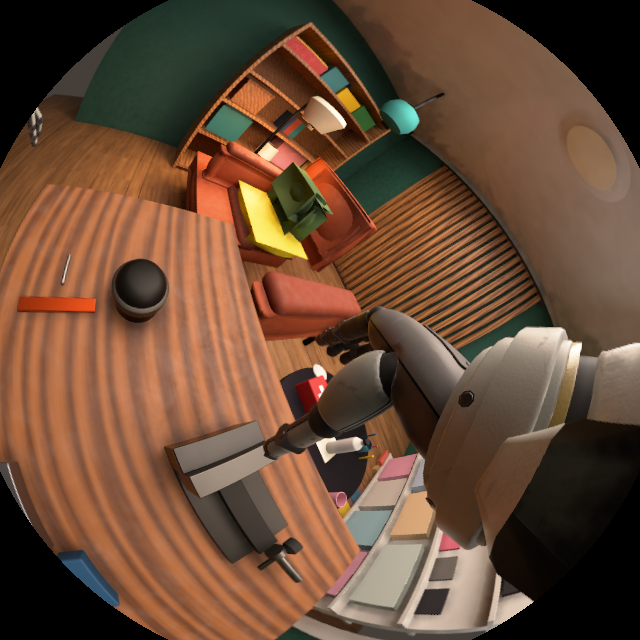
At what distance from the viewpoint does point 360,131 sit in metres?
2.071

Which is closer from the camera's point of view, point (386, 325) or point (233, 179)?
point (386, 325)

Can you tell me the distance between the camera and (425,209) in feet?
8.943

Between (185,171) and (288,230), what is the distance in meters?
1.777

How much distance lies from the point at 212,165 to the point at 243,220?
0.537 m

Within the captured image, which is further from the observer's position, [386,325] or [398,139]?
[398,139]

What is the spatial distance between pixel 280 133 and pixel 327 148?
1107mm

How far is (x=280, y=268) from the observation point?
2349 millimetres

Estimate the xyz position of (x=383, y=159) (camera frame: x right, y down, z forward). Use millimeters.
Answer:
(1210, -3057, 3136)

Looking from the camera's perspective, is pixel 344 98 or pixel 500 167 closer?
pixel 500 167

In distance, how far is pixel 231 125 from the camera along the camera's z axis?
58.81 inches

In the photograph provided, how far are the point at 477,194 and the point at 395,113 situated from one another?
194.3 cm

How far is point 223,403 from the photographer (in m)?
0.388

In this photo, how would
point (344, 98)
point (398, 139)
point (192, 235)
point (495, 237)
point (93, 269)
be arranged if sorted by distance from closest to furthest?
point (93, 269) < point (192, 235) < point (344, 98) < point (495, 237) < point (398, 139)

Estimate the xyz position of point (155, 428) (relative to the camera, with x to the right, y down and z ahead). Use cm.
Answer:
(-28.2, 18.6, 25.5)

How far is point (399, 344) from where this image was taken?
0.076 metres

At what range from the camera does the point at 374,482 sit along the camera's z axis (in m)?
1.610

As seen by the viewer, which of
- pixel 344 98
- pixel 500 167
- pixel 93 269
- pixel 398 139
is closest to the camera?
pixel 93 269

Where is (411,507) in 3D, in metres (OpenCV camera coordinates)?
(0.661, 1.354, 1.015)

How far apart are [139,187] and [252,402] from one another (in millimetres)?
2153

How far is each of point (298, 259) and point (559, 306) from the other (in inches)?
146.47

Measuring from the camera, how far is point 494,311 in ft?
7.480

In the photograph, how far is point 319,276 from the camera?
3037 millimetres
